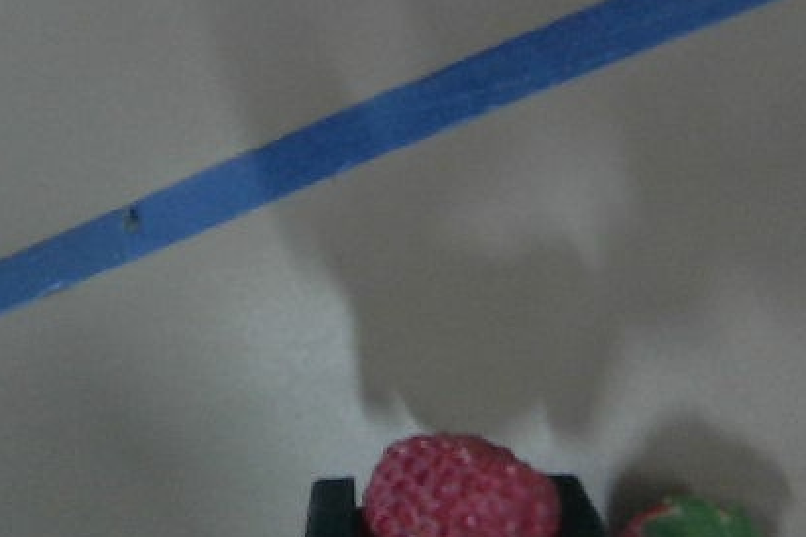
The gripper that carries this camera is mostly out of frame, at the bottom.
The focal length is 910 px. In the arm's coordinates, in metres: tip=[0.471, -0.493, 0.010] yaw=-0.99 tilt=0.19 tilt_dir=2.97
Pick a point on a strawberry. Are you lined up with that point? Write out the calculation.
Strawberry: at (462, 522)
Going straight down, the gripper lands at: (445, 534)
Error right in the image ≈ 0.004 m
Error up in the image ≈ 0.018 m
Image right, in the arm's axes = (cos(yaw), sin(yaw)) = (cos(-0.99), sin(-0.99)) = (0.549, -0.836)
Image up, in the arm's axes = (-sin(yaw), cos(yaw)) = (0.836, 0.549)
Move = error right × image right + error up × image up = 0.004 × (0.549, -0.836) + 0.018 × (0.836, 0.549) = (0.017, 0.007) m
Target = tip + move = (0.471, -0.493) + (0.017, 0.007) = (0.488, -0.486) m
Length of the move = √(0.017² + 0.007²) = 0.018 m
Lined up (within 0.02 m)? 0.018 < 0.02, so yes
